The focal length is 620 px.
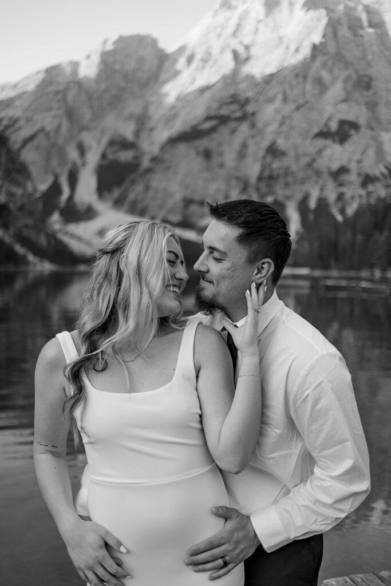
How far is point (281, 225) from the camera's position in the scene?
5.00 feet

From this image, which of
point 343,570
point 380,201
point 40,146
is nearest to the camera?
point 343,570

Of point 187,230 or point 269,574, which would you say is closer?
point 269,574

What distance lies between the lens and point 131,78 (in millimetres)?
28922

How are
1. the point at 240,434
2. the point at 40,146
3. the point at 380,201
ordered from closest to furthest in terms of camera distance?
the point at 240,434 < the point at 380,201 < the point at 40,146

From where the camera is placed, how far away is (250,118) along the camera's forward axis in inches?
1037

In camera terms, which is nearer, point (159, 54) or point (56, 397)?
point (56, 397)

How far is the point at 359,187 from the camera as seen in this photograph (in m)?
23.3

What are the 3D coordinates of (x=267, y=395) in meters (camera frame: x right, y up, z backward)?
(0.17, -0.24, -1.43)

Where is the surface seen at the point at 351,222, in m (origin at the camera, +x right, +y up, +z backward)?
(5.75, 2.61, -23.03)

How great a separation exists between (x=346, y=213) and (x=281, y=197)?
2.67 metres

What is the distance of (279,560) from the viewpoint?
1479mm

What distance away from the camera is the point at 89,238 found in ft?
81.5

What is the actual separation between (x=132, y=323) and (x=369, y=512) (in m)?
4.27

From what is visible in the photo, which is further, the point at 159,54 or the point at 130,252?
the point at 159,54

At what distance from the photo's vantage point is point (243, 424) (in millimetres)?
1311

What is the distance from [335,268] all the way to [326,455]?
71.2ft

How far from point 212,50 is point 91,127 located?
642 centimetres

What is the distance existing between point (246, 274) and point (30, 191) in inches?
1022

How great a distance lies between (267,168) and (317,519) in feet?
80.4

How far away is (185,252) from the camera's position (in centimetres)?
210

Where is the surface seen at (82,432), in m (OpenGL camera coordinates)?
(-0.26, -0.32, -1.45)

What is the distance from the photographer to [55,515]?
1.45m
